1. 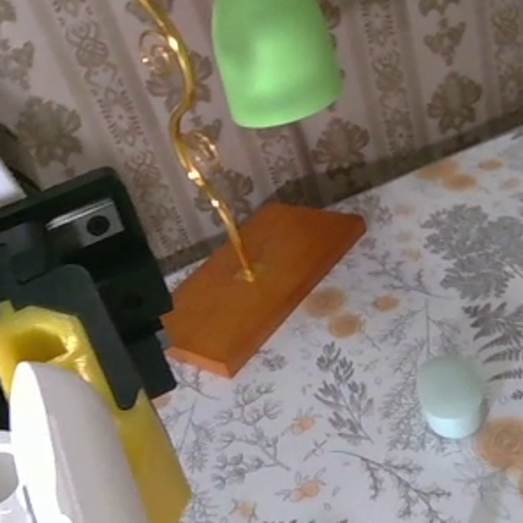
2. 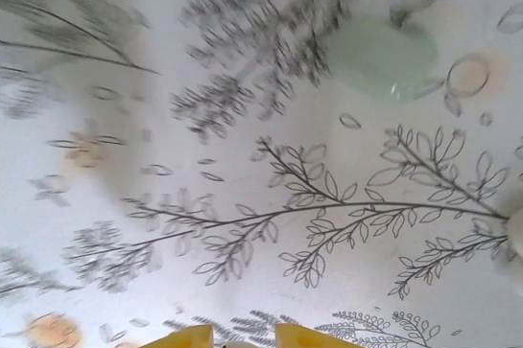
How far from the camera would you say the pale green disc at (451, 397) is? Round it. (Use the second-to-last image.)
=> 44 cm from the camera.
